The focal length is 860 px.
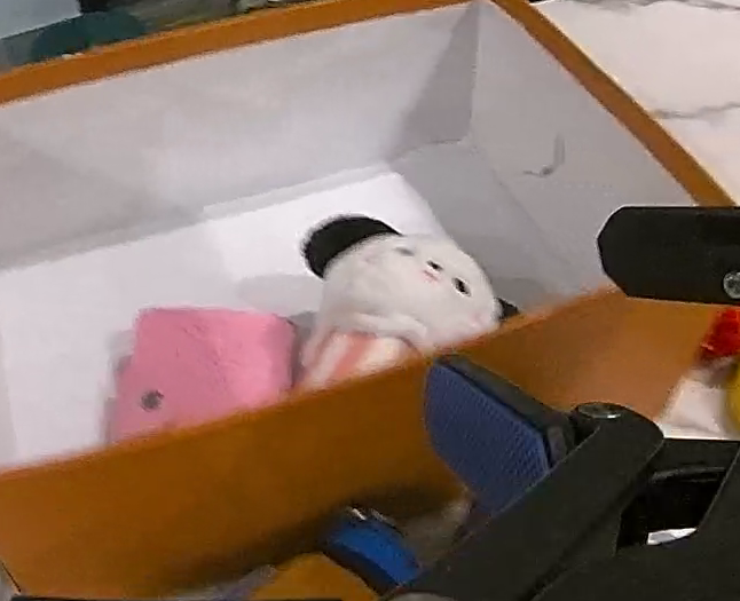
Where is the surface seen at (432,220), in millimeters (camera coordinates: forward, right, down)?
(468, 34, -43)

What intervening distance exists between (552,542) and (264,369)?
0.297 metres

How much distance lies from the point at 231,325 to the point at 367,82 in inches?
6.12

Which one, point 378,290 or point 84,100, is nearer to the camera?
point 378,290

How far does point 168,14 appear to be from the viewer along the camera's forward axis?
1900 mm

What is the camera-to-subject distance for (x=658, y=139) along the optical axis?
0.351 m

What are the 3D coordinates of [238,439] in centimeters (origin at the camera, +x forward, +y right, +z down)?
(25.1, -3.8, 4.1)

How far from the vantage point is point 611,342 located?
311 mm

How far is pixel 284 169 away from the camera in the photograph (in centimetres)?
46.7

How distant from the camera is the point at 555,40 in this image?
400 mm

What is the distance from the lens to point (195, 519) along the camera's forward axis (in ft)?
0.914

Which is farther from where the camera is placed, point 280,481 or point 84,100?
point 84,100

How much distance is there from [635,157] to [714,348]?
10.8 cm

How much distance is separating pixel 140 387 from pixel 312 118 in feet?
0.577

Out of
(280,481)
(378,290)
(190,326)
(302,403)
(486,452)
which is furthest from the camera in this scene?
(190,326)

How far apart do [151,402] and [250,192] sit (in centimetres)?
15.6

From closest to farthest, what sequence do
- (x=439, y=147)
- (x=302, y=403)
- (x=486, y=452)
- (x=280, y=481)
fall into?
1. (x=486, y=452)
2. (x=302, y=403)
3. (x=280, y=481)
4. (x=439, y=147)

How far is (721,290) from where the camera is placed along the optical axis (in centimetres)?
14.8

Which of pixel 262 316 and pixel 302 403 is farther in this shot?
pixel 262 316

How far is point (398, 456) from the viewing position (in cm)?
30.0

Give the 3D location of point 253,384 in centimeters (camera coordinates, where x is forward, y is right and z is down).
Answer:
(36.5, -4.9, 3.6)

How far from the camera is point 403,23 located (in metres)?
0.432

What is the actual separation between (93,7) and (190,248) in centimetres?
170.5
